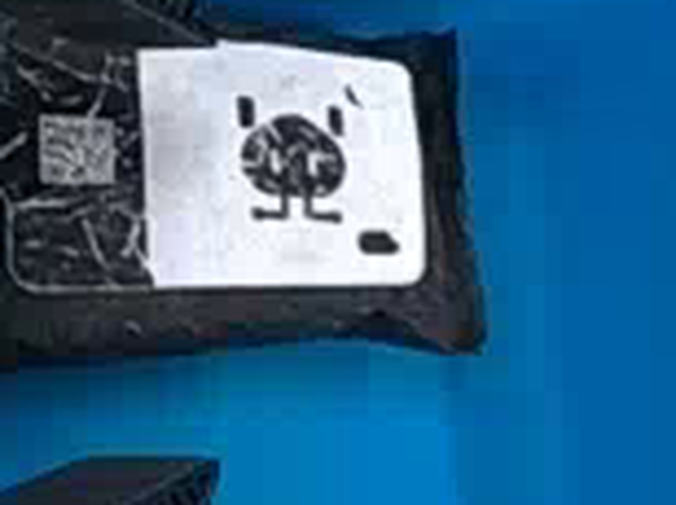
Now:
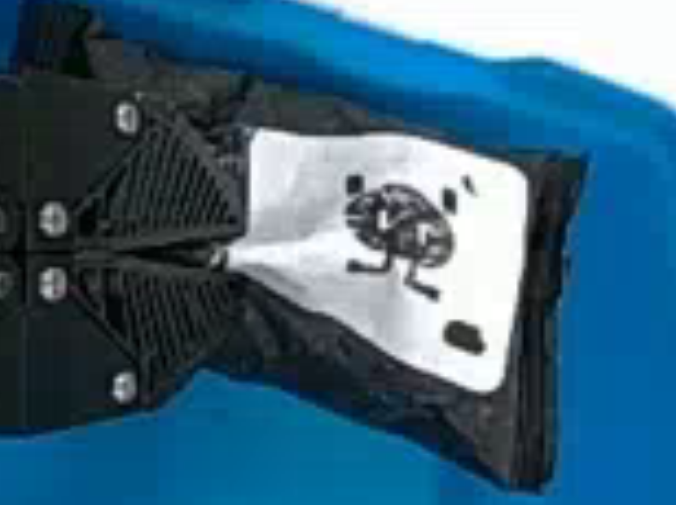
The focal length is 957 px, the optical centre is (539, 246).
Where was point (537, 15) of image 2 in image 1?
out of view
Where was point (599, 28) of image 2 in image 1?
out of view
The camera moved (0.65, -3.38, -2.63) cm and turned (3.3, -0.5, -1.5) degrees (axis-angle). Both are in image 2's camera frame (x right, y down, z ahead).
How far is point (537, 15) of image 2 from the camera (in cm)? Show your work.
Same point in image 1: out of view, so can't triangulate
Estimated depth ~ 38.0 cm
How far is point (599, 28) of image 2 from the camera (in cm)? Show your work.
Same point in image 1: out of view, so can't triangulate
Estimated depth ~ 40.4 cm
